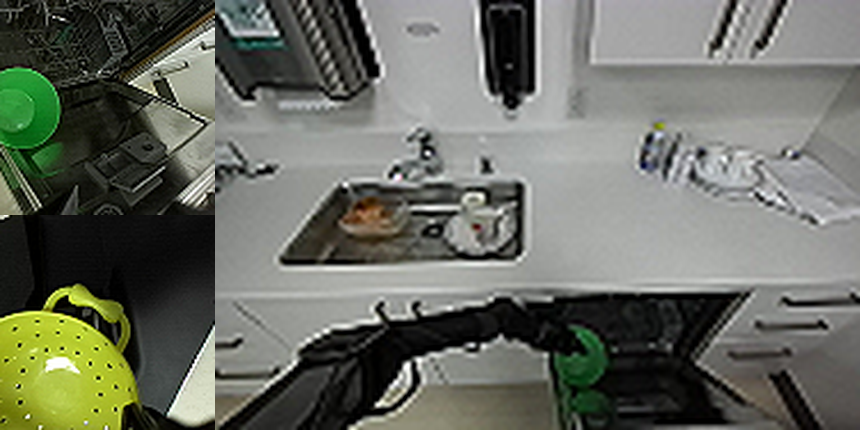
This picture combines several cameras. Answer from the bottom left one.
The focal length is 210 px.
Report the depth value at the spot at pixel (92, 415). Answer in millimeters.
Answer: Depth: 146 millimeters.
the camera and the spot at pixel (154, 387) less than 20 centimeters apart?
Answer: No
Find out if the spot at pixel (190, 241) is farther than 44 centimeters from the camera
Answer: No
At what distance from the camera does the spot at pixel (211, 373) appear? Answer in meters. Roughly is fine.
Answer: Its depth is about 0.67 meters.
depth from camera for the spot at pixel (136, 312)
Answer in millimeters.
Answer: The camera is 390 millimeters from the spot at pixel (136, 312).
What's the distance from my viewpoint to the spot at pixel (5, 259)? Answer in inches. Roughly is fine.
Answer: Depth: 21 inches.
